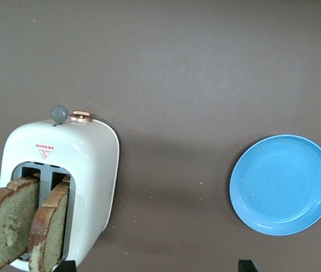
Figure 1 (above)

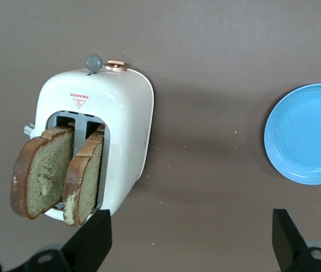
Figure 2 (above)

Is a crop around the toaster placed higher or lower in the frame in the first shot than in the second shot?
lower
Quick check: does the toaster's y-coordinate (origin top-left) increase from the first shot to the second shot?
no
